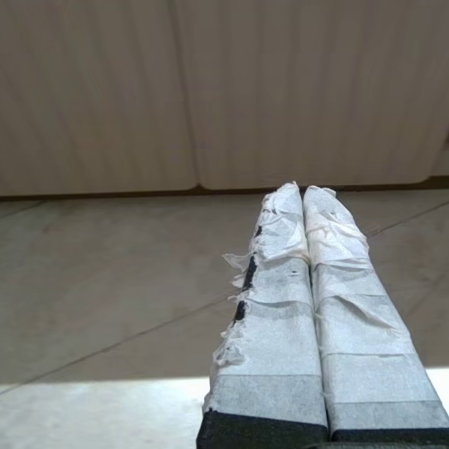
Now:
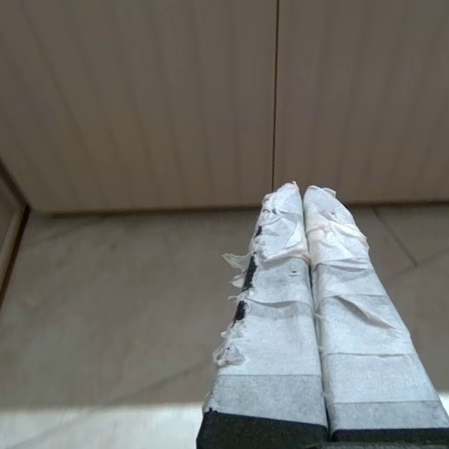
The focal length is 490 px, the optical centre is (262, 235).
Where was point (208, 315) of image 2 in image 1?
[135, 295]
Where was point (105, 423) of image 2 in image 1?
[22, 398]
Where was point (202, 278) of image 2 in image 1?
[130, 261]
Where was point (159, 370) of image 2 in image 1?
[79, 348]
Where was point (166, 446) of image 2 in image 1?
[79, 418]
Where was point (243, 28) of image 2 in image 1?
[140, 11]
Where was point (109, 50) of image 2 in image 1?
[13, 34]
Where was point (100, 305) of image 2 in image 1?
[28, 286]
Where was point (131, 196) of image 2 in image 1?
[60, 181]
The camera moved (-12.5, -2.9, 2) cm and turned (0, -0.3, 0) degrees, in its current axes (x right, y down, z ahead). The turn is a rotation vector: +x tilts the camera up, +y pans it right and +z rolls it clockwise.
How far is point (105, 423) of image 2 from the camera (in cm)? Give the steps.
In image 1: (22, 398)
Lens distortion: small
Corrected for the turn = (22, 398) rotated by (0, 0.3, 0) degrees = (25, 398)
Shift in x = 25 - 105 = -80 px
Pixels from centre = 25 - 262 = -237 px
Depth = (focal length * move right - pixels from centre * move ahead) / shift = (490 * (-12.5) - (-237) * 2) / (-80) = (-6125 - (-474)) / (-80) = -5651 / (-80) = 70.6 cm
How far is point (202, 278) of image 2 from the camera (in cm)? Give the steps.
In image 1: (130, 261)
Lens distortion: small
Corrected for the turn = (130, 261) rotated by (0, 0.3, 0) degrees = (133, 261)
Shift in x = 133 - 202 = -69 px
Pixels from centre = 133 - 262 = -129 px
Depth = (focal length * move right - pixels from centre * move ahead) / shift = (490 * (-12.5) - (-129) * 2) / (-69) = (-6125 - (-258)) / (-69) = -5867 / (-69) = 85.0 cm
